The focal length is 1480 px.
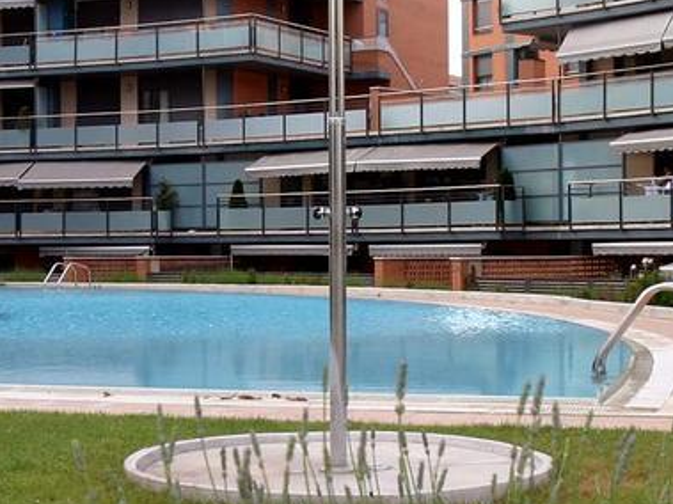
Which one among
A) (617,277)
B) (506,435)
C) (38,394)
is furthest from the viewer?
(617,277)

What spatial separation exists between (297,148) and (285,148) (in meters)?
0.38

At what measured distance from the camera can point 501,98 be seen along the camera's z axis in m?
38.1

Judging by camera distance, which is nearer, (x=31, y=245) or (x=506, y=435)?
(x=506, y=435)

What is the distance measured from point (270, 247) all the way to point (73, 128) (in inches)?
339

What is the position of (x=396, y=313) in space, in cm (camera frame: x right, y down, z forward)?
(113, 115, 2791)

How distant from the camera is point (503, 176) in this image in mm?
37933

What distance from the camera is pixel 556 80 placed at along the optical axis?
36.9 metres

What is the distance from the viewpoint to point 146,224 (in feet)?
142

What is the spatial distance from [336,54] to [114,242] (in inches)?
1399

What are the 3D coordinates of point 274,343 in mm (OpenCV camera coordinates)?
(-950, 1384, 22330)

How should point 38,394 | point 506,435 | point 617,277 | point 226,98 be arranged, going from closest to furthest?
1. point 506,435
2. point 38,394
3. point 617,277
4. point 226,98

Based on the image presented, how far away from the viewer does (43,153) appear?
4567 cm

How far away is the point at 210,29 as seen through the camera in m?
43.3

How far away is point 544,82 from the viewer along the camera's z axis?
36863 mm

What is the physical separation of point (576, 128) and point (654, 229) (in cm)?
407

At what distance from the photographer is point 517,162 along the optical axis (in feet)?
126

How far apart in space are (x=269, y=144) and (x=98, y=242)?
6095mm

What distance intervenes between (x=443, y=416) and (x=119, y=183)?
34.7 meters

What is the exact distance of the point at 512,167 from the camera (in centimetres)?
3832

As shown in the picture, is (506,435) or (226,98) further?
(226,98)

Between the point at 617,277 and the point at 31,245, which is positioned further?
the point at 31,245

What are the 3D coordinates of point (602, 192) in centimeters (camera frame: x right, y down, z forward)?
(629, -141, 3520)
